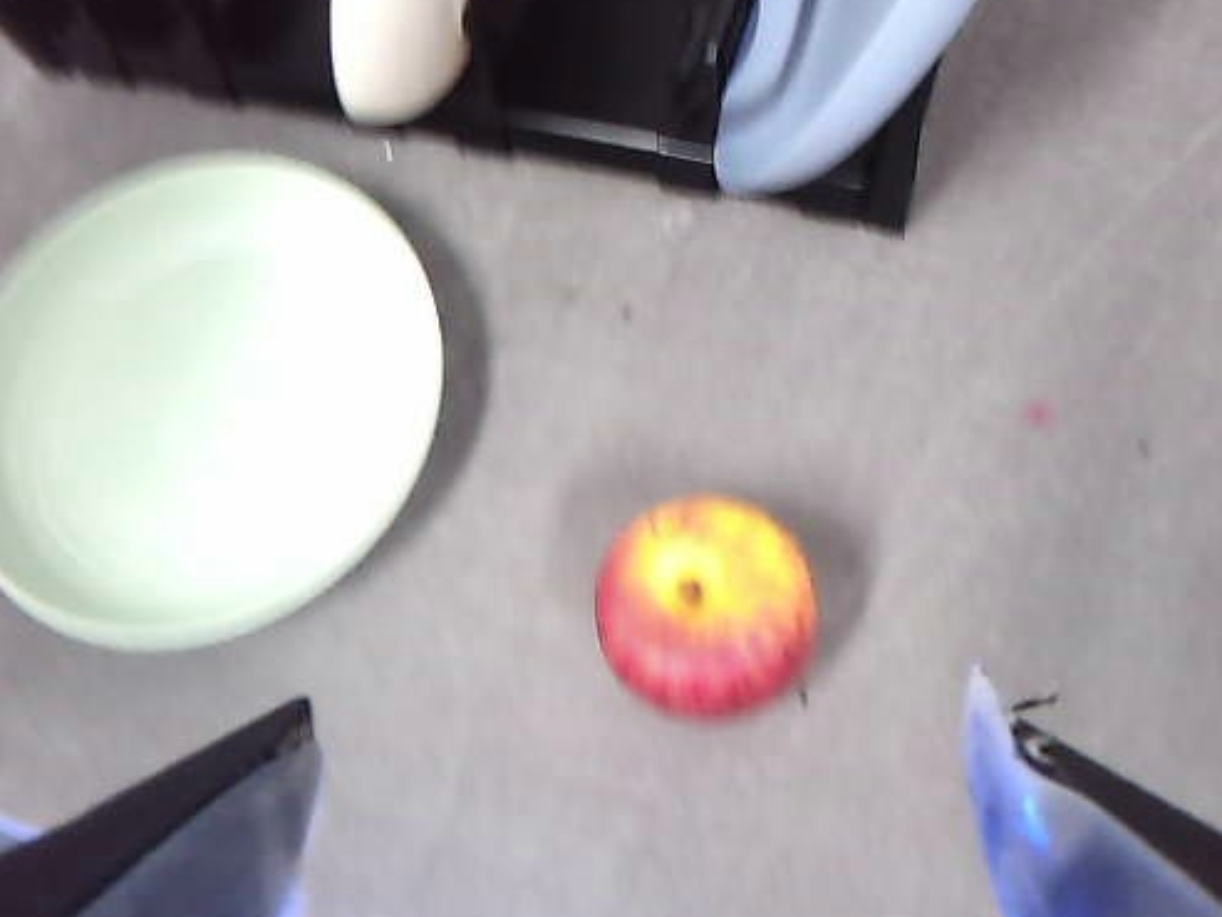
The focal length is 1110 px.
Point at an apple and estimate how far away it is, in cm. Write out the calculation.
Position in the image: (707, 610)
Edges: (596, 605), (816, 605)
Size in pixels = 816 − 596 = 220 px
Physical size ≈ 6.9 cm
Distance from the camera = focal length × physical size / size in pixels = 1110 × 6.9 / 220 = 34.8 cm
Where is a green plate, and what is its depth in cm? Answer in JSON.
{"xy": [199, 375], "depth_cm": 45.1}
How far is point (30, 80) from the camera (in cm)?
50.9
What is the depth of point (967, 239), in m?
0.42
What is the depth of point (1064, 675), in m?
0.38
